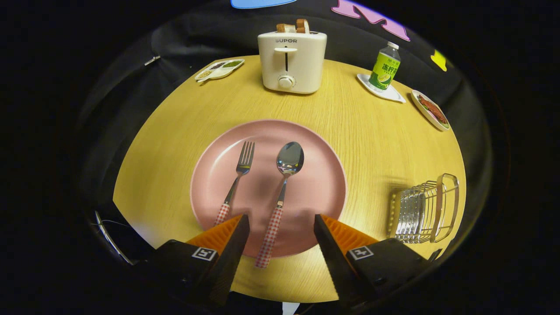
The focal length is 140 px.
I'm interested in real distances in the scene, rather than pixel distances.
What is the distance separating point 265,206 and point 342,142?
0.16 m

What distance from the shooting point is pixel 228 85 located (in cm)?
31.1

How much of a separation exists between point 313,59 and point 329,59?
389 millimetres

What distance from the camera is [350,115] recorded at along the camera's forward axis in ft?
0.81

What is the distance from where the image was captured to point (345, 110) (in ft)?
0.83

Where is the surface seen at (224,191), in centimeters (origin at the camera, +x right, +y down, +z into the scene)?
(-8.0, 4.4, 18.0)

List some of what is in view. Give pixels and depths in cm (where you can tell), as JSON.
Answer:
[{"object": "wire cutlery holder", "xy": [422, 212]}, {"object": "round table", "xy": [175, 144], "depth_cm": 22.8}, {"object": "white coaster", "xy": [393, 94], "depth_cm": 27.7}, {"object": "green bottle", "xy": [385, 65]}, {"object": "shiny metal fork", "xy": [236, 181], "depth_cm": 18.4}, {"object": "shiny metal spoon", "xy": [282, 188], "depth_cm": 18.1}]

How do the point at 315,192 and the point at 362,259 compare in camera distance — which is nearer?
the point at 362,259

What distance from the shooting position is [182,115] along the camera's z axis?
0.27 m

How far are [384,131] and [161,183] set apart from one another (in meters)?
0.44

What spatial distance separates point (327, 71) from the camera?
1.118ft

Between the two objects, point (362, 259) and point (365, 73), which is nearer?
point (362, 259)

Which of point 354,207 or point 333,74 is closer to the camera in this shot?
point 354,207

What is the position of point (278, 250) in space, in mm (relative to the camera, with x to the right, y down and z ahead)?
(-6, 112, 133)

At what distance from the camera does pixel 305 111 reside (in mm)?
251

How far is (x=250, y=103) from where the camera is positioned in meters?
0.27

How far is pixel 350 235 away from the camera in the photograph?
0.10m

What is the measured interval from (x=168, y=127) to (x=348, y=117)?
15.97 inches
